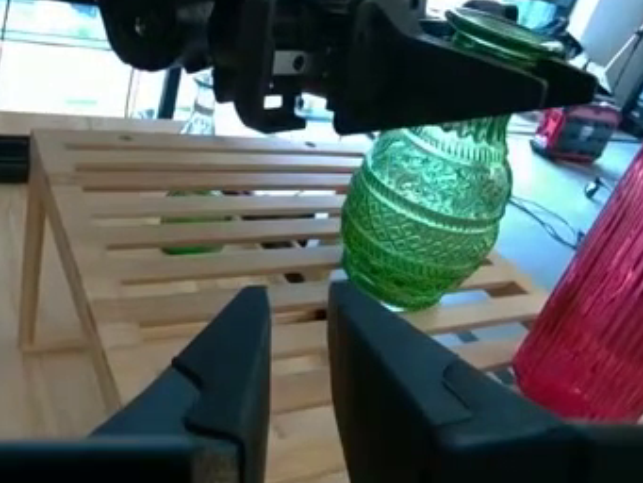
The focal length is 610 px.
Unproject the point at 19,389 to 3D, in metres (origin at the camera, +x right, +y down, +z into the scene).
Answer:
(-0.202, 0.100, 0.392)

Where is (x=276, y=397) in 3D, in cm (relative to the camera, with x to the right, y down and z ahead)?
(-1.7, 5.7, 22.8)

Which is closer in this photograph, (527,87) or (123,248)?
(527,87)

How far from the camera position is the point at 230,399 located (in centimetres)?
6.5

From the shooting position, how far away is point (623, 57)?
4.606 metres

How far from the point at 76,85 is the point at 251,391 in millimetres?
3298

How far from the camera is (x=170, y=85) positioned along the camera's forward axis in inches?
104.15

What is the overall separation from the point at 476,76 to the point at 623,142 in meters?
5.113

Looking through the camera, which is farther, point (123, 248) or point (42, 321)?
point (42, 321)

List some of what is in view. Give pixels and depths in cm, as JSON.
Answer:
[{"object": "green vase", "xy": [436, 191], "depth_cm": 28.4}]

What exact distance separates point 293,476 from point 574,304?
0.448 ft

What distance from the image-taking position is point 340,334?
0.093 metres

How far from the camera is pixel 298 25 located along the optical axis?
239 millimetres

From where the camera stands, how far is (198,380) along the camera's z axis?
6.9 centimetres

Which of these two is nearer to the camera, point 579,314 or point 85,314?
point 85,314

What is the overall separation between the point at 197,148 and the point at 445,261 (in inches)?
7.20

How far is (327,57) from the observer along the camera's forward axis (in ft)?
0.822

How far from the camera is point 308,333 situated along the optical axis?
26.6 centimetres
